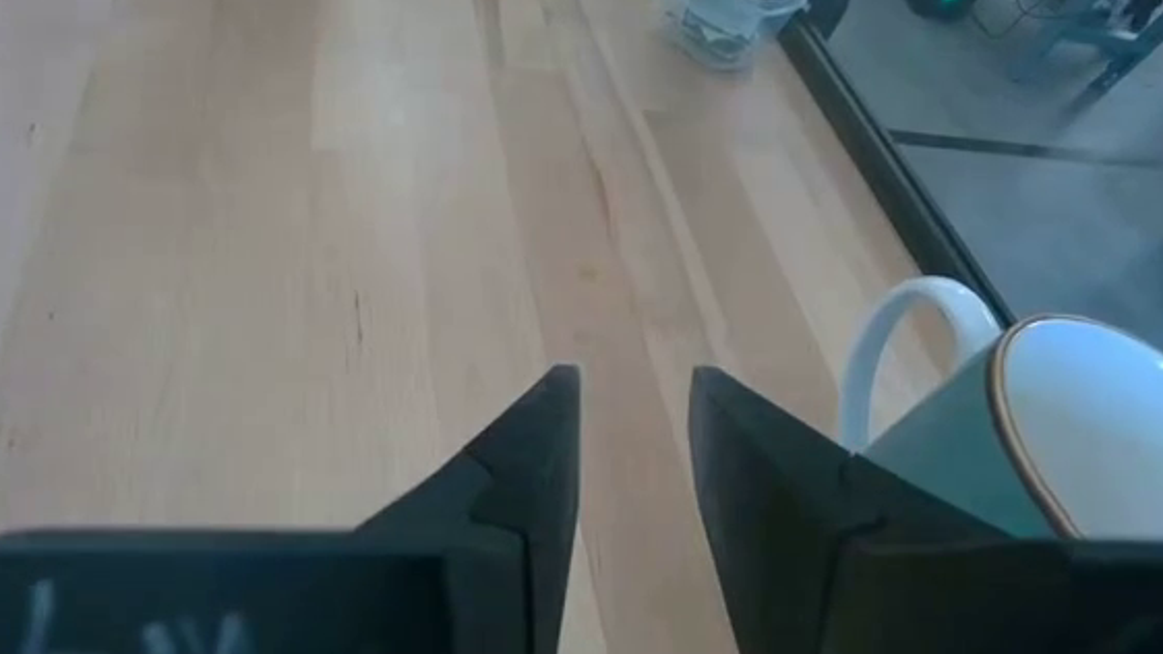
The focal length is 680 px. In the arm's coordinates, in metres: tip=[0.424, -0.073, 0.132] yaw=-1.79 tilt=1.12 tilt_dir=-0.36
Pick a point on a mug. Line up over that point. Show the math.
Mug: pixel (1072, 435)
Going straight down, the gripper lands at: (479, 650)
Offset right in the picture ≈ 0.130 m
Offset up in the picture ≈ 0.029 m
Picture right, in the arm's axes = (cos(yaw), sin(yaw)) = (cos(-1.79), sin(-1.79)) = (-0.217, -0.976)
Picture up, in the arm's axes = (-sin(yaw), cos(yaw)) = (0.976, -0.217)
Move = offset right × picture right + offset up × picture up = 0.130 × (-0.217, -0.976) + 0.029 × (0.976, -0.217) = (0.000, -0.133) m
Target = tip + move = (0.424, -0.073) + (0.000, -0.133) = (0.424, -0.206) m
Length of the move = √(0.000² + (-0.133)²) = 0.133 m
Already lined up (within 0.02 m)? 0.133 ≥ 0.02, so no
